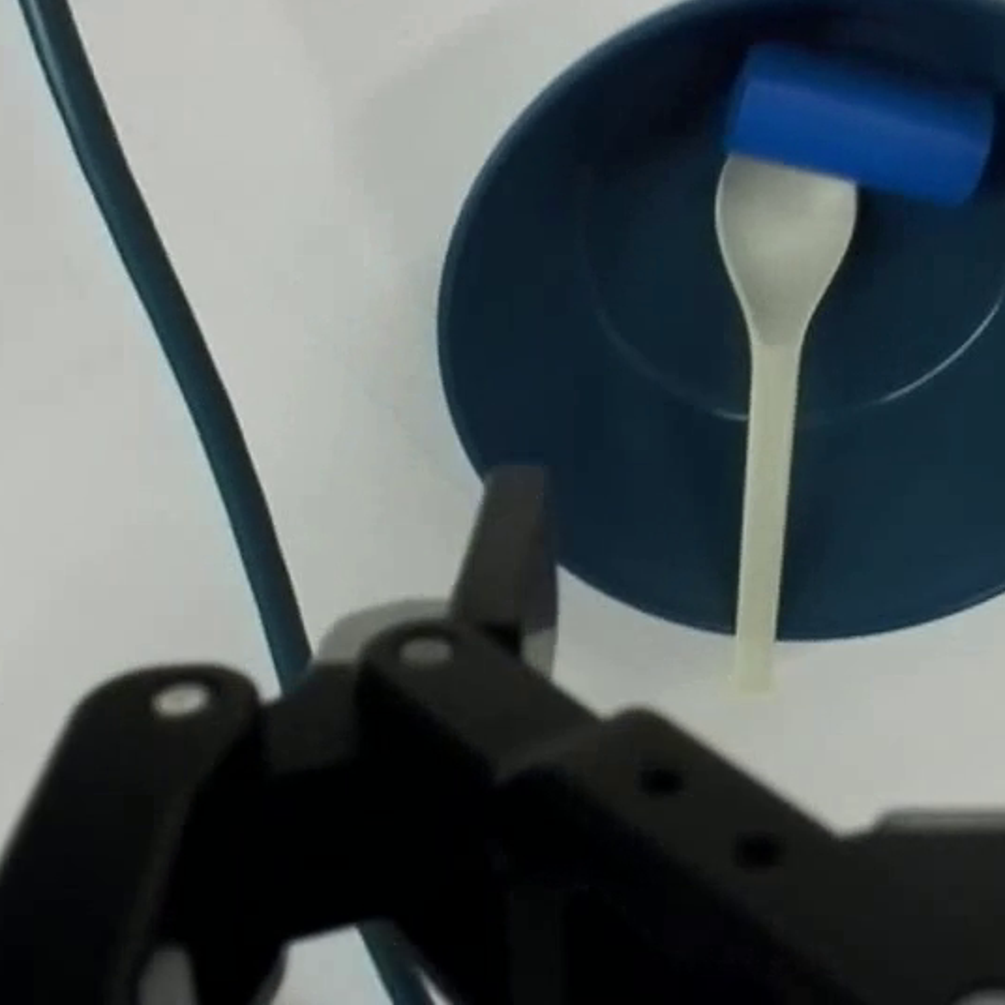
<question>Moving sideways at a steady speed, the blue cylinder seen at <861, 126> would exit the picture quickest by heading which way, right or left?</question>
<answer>right</answer>
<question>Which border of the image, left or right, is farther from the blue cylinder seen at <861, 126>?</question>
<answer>left</answer>
